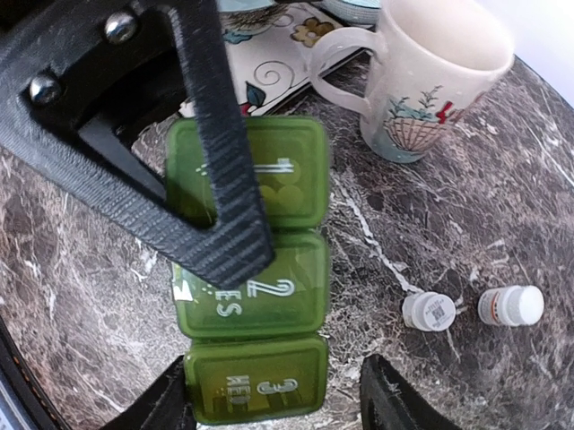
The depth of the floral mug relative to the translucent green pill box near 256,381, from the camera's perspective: farther.
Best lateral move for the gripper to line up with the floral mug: right.
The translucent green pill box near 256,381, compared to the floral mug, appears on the left side in the image.
